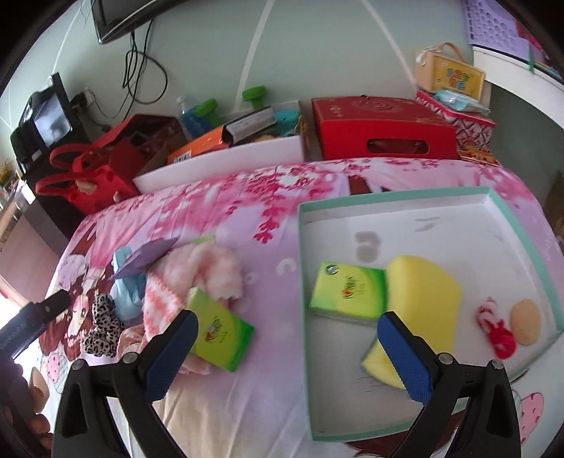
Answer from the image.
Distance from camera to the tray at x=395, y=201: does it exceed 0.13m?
yes
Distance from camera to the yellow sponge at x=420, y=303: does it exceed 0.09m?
yes
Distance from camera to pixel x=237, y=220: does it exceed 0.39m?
no
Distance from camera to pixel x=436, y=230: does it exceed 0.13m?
yes
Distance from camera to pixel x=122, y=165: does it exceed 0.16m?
yes
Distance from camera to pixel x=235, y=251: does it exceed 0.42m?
no
